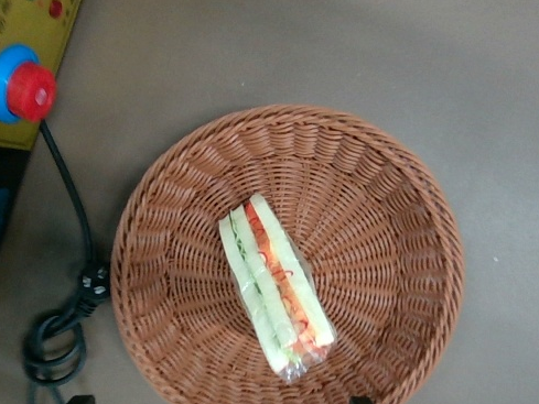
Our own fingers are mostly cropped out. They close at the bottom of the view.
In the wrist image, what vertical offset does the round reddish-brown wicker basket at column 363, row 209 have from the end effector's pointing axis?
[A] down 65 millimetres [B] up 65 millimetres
B
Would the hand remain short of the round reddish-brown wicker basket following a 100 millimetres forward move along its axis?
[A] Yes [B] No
A
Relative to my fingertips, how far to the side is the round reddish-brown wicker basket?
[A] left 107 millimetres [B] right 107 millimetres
B
